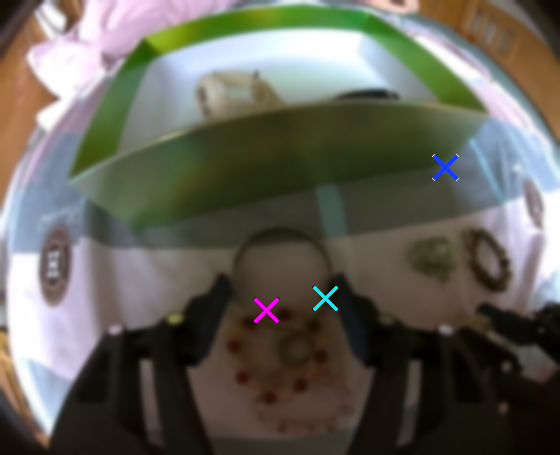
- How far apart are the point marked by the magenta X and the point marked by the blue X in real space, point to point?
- The distance is about 19 cm.
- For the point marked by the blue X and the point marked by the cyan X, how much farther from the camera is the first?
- Roughly 3 cm.
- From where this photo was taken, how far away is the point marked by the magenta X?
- Close to 12 cm.
